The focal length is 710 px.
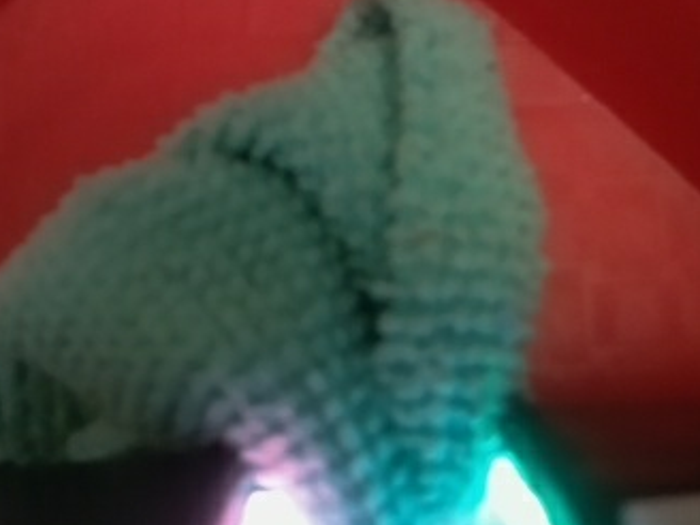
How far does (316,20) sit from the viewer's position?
2.71 inches

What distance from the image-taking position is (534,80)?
68mm

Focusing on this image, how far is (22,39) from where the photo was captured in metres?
0.069

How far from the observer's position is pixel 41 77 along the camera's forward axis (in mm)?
69

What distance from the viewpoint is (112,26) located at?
6.9cm

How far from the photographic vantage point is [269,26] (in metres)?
0.069

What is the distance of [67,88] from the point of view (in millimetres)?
69

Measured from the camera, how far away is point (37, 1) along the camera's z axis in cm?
7.0

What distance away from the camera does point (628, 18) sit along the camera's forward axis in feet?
0.210
